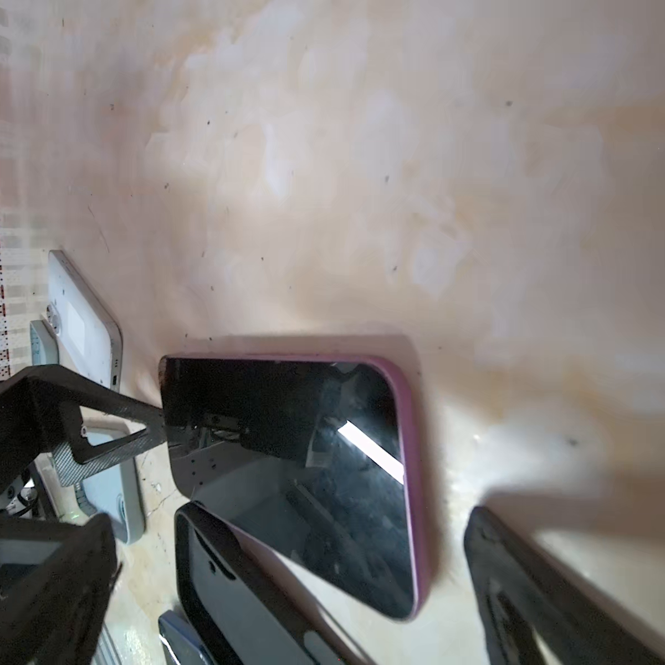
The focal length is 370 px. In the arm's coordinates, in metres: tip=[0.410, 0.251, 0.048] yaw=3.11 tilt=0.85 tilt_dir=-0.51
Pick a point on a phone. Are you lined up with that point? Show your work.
Phone: pixel (321, 478)
Spot straight below the gripper: (345, 493)
Offset right in the image ≈ -0.010 m
Offset up in the image ≈ 0.001 m
Image right, in the arm's axes = (cos(yaw), sin(yaw)) = (cos(3.11), sin(3.11)) = (-1.000, 0.032)
Image up, in the arm's axes = (-sin(yaw), cos(yaw)) = (-0.032, -1.000)
Move = offset right × image right + offset up × image up = -0.010 × (-1.000, 0.032) + 0.001 × (-0.032, -1.000) = (0.010, -0.001) m
Goal = tip + move = (0.410, 0.251) + (0.010, -0.001) = (0.420, 0.250) m
Length of the move = √(0.010² + (-0.001)²) = 0.010 m
Lined up (within 0.02 m)? 0.010 < 0.02, so yes
